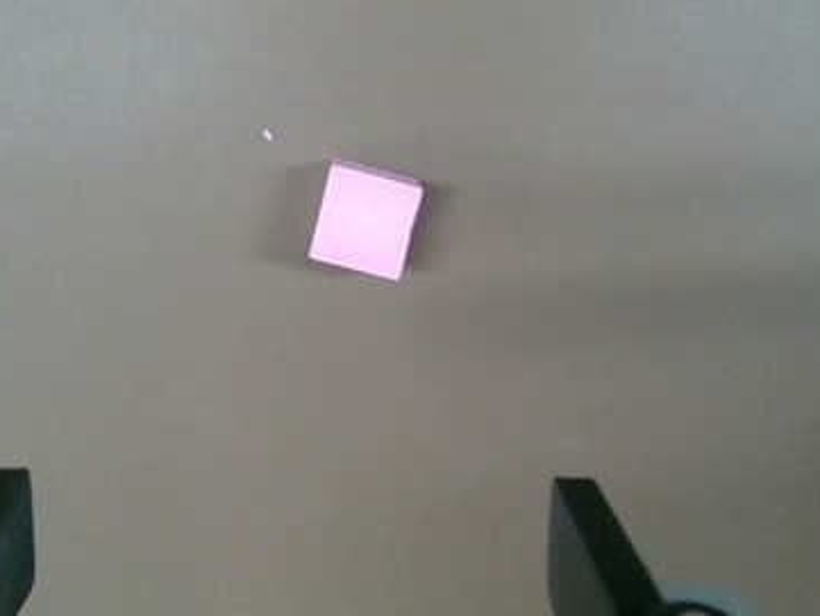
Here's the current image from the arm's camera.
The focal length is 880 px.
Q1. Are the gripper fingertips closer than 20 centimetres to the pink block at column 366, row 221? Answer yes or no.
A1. No

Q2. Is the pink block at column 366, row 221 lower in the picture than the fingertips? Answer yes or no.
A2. No

